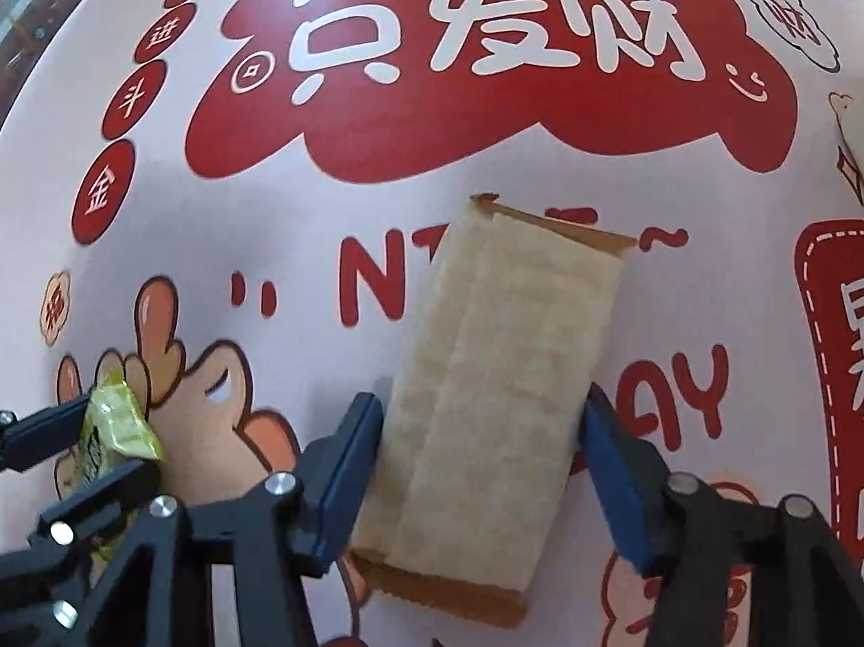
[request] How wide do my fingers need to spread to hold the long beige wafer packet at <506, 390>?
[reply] 5.2 cm
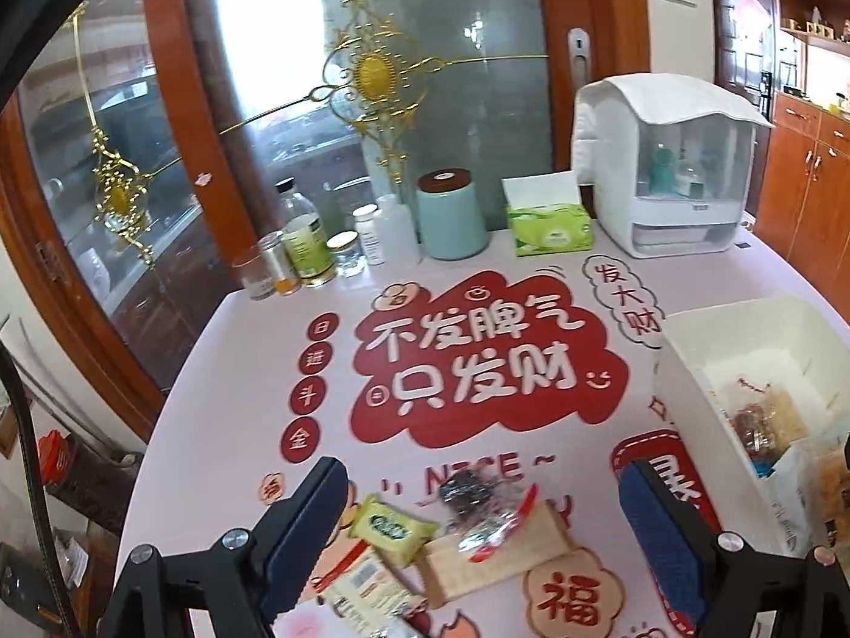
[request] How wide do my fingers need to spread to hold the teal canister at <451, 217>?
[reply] 10.3 cm
